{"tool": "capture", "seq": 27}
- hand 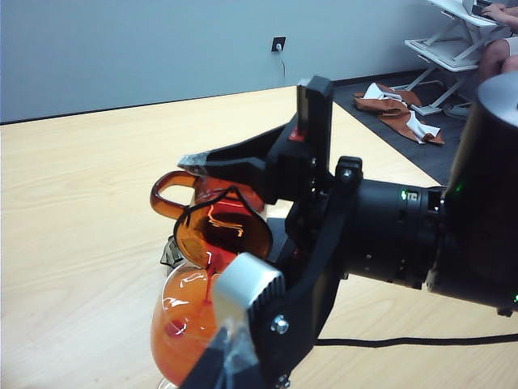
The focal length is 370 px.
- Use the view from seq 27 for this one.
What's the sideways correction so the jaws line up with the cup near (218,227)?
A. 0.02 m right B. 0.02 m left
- B
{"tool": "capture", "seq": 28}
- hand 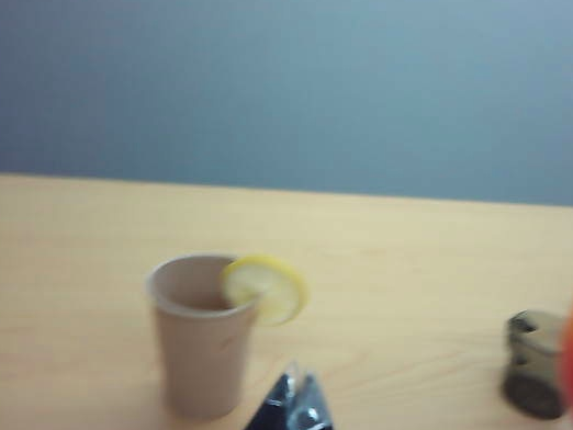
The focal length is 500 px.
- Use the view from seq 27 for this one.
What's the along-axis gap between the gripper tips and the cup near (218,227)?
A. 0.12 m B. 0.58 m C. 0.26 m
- A
